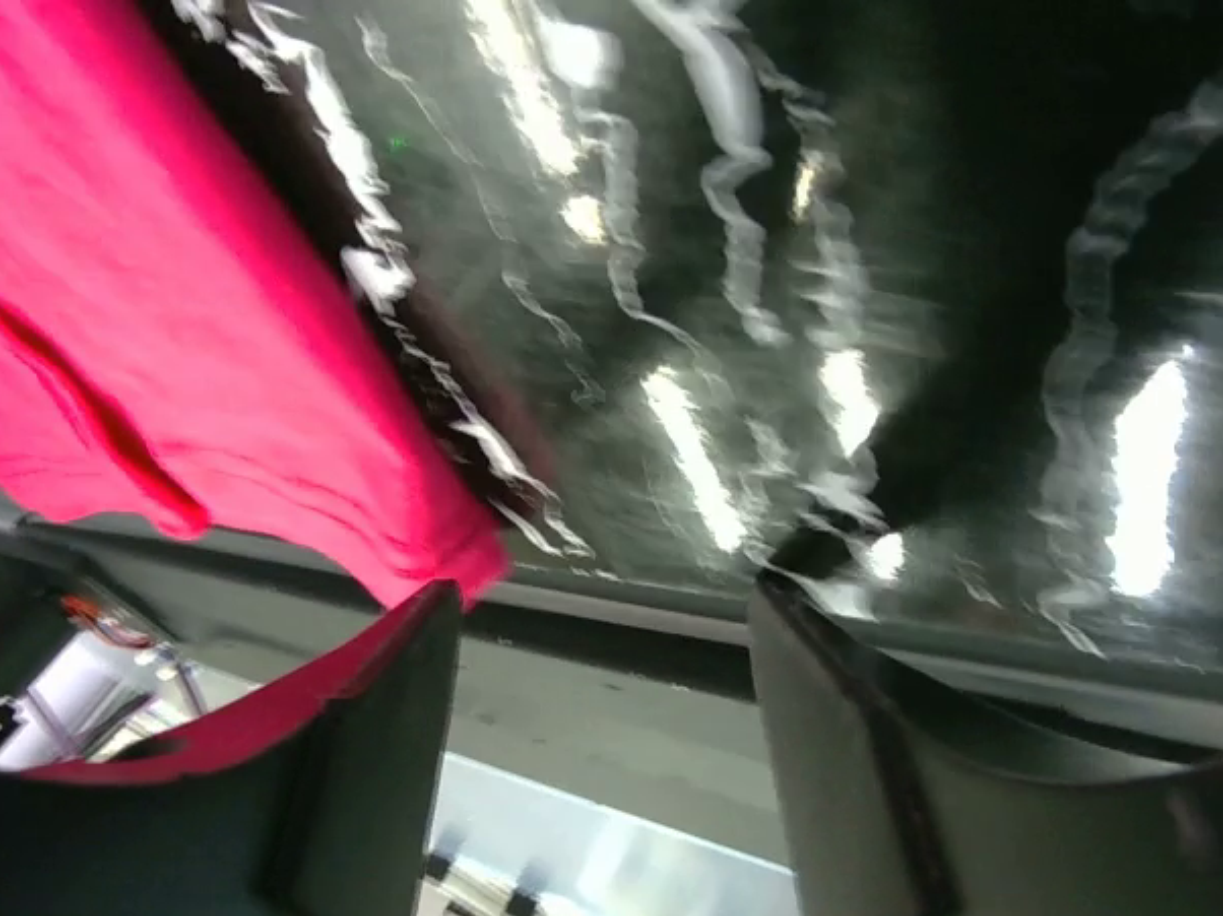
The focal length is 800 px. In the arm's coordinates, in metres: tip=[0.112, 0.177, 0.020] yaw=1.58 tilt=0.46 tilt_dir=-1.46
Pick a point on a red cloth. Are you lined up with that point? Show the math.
Red cloth: at (169, 366)
Where the gripper would land: (633, 547)
Offset right in the picture ≈ -0.099 m
Offset up in the picture ≈ 0.018 m
Picture right, in the arm's axes = (cos(yaw), sin(yaw)) = (cos(1.58), sin(1.58)) = (-0.009, 1.000)
Picture up, in the arm's axes = (-sin(yaw), cos(yaw)) = (-1.000, -0.009)
Move = offset right * picture right + offset up * picture up = -0.099 * (-0.009, 1.000) + 0.018 * (-1.000, -0.009) = (-0.017, -0.099) m
Goal = tip + move = (0.112, 0.177) + (-0.017, -0.099) = (0.095, 0.078) m
Distance to move = sqrt((-0.017)^2 + (-0.099)^2) = 0.100 m
Lined up (within 0.02 m)? 0.100 >= 0.02, so no
